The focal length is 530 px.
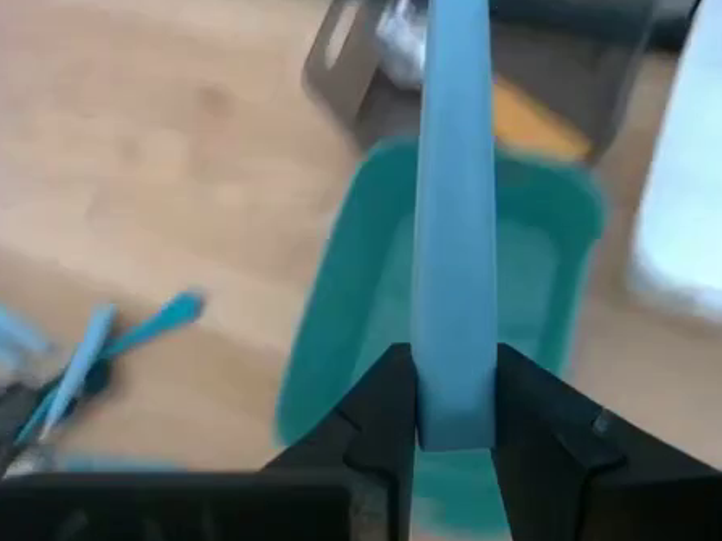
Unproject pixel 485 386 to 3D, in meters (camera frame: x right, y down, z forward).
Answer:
(0.022, 0.020, 0.090)

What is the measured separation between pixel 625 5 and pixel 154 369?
409 millimetres

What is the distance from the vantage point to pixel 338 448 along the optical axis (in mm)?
64

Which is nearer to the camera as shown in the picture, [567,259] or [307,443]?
[307,443]

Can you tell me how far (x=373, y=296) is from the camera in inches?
14.43

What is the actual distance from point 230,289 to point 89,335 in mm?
107

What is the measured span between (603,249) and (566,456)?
319mm

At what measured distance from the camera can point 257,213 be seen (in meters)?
0.413

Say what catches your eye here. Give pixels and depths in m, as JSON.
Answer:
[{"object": "teal bin", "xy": [361, 304], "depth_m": 0.358}, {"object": "light-blue utensil", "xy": [453, 173], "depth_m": 0.098}]

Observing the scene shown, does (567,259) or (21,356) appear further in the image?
(21,356)

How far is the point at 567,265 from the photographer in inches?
12.65

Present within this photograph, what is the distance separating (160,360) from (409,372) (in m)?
0.347

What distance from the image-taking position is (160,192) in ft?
1.437

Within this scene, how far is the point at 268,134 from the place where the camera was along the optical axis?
0.431 m

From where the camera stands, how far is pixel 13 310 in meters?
0.436

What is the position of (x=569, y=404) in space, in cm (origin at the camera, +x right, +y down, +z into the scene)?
(3.0, 2.0, 7.4)

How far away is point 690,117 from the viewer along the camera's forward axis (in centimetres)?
29.5

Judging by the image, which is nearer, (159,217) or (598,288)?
(598,288)
